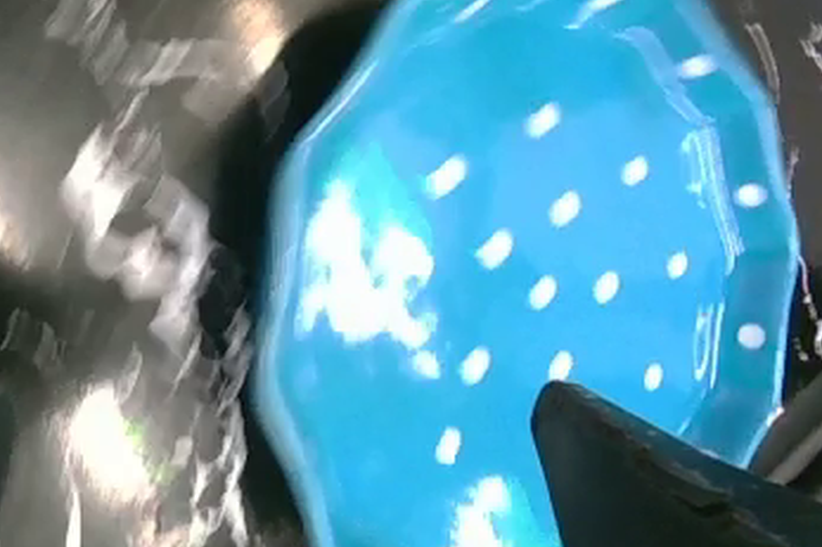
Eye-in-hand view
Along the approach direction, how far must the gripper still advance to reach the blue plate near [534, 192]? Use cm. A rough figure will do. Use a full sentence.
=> The forward offset of the blue plate from the gripper's fingertips along the approach axis is 11cm.
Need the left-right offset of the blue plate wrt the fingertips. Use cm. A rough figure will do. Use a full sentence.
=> For the fingers to line up with the blue plate, the hand should shift 7cm right.
